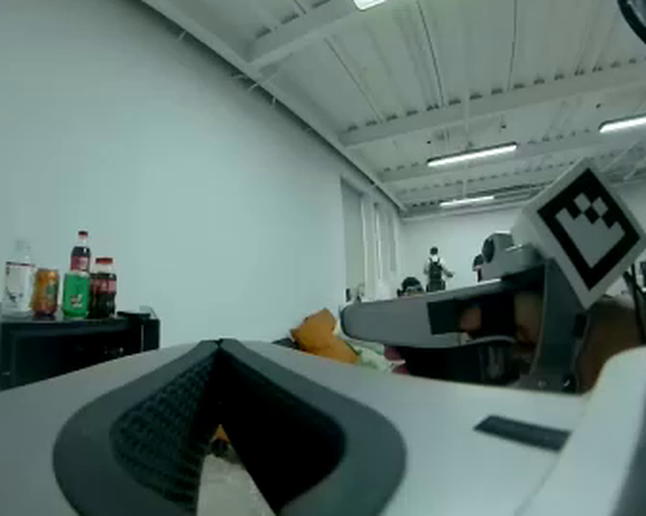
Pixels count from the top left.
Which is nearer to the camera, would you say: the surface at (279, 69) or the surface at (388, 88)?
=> The surface at (279, 69).
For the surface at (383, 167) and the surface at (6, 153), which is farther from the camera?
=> The surface at (383, 167).
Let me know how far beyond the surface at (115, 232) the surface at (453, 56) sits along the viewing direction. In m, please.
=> 1.12 meters.
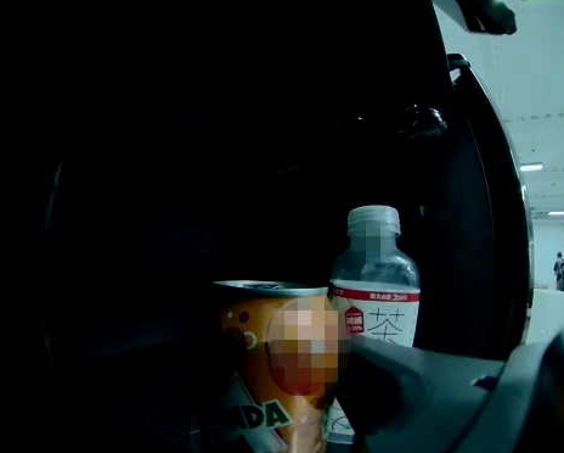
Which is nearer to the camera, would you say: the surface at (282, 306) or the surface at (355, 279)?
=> The surface at (282, 306).
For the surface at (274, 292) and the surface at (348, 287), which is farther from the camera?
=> The surface at (348, 287).
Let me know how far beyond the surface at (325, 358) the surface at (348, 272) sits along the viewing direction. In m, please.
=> 0.04 meters.
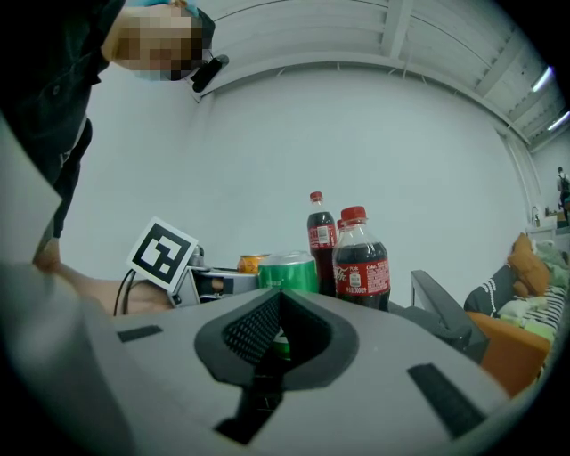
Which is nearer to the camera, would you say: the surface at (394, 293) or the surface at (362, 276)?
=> The surface at (362, 276).
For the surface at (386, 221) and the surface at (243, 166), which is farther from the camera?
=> The surface at (243, 166).
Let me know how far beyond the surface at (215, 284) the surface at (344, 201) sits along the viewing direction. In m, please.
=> 0.48 meters.
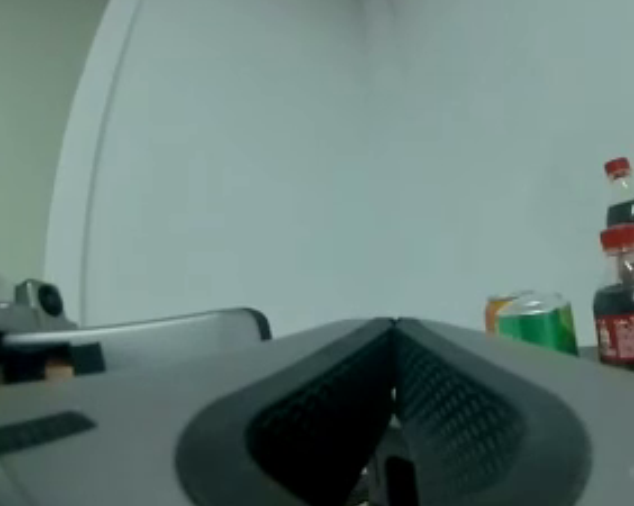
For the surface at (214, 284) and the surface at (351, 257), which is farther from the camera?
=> The surface at (351, 257).
